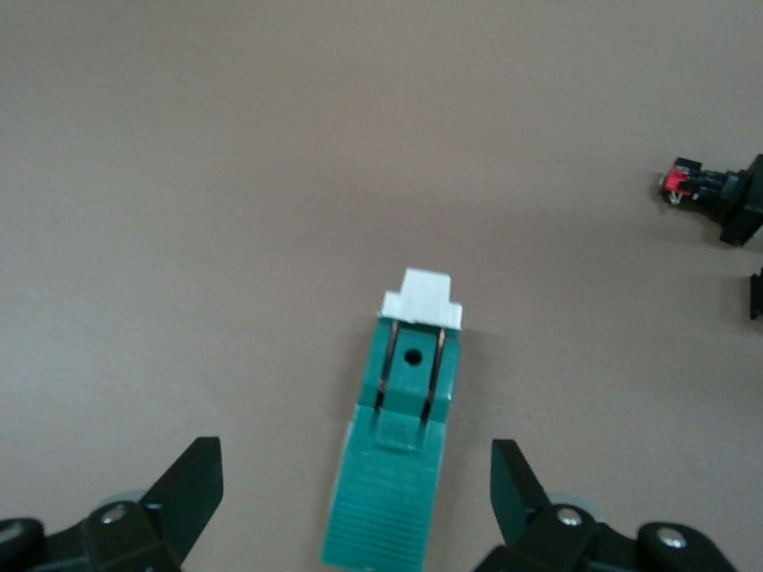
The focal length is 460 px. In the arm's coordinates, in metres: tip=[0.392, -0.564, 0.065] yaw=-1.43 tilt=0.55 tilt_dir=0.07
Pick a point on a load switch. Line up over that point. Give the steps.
Load switch: pixel (403, 453)
Where the gripper would land: (358, 476)
Error right in the picture ~ 0.020 m
Error up in the picture ~ 0.009 m
Picture right, in the arm's axes = (cos(yaw), sin(yaw)) = (cos(-1.43), sin(-1.43)) = (0.140, -0.990)
Picture up, in the arm's axes = (-sin(yaw), cos(yaw)) = (0.990, 0.140)
Move = error right * picture right + error up * picture up = 0.020 * (0.140, -0.990) + 0.009 * (0.990, 0.140) = (0.012, -0.019) m
Goal = tip + move = (0.392, -0.564) + (0.012, -0.019) = (0.404, -0.583) m
Distance to move = sqrt(0.012**2 + (-0.019)**2) = 0.022 m
Lined up before moving (within 0.02 m)? 0.022 >= 0.02, so no
